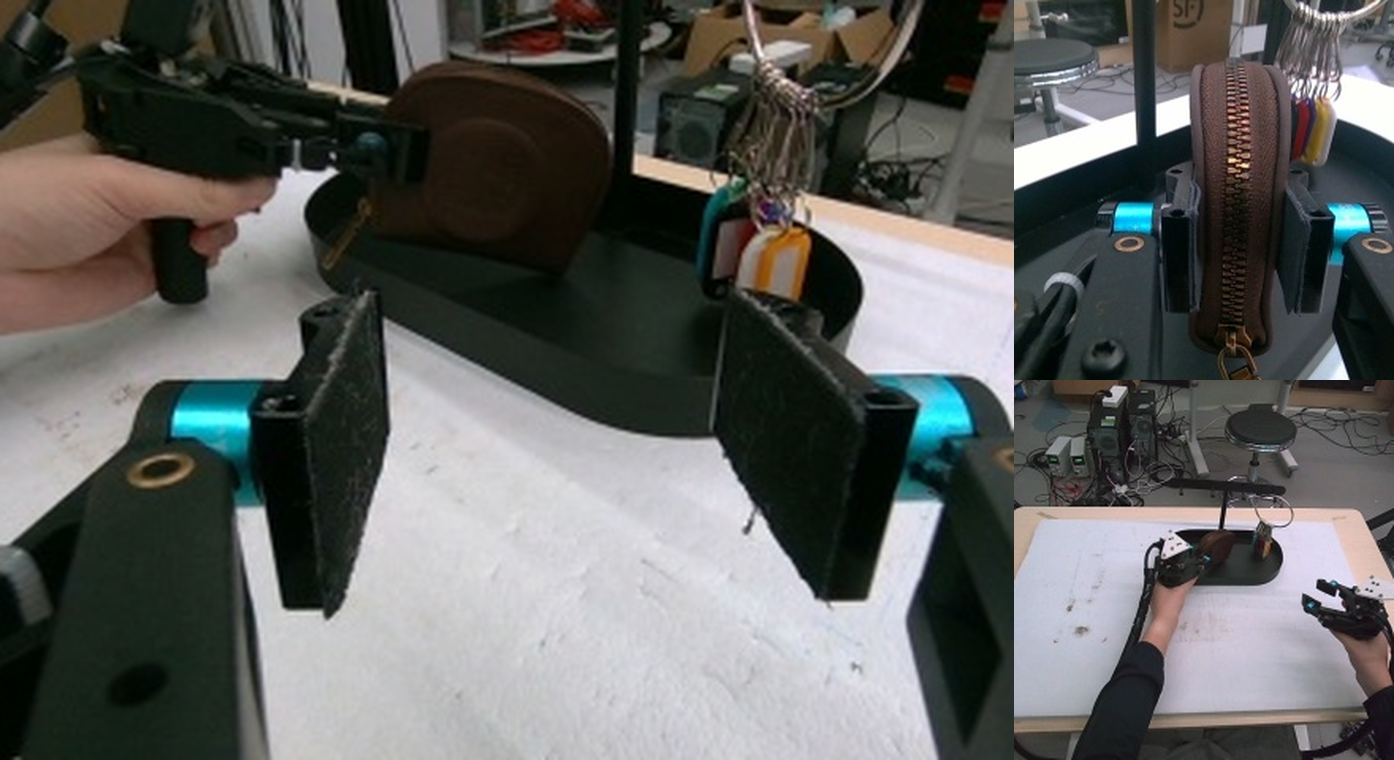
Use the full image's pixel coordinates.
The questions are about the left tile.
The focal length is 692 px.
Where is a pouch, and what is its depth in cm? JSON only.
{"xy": [493, 155], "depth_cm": 30.8}
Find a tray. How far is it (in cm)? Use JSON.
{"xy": [619, 346], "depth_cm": 31.0}
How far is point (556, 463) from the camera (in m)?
0.26
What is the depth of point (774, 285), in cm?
28.1
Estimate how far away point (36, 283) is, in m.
0.29
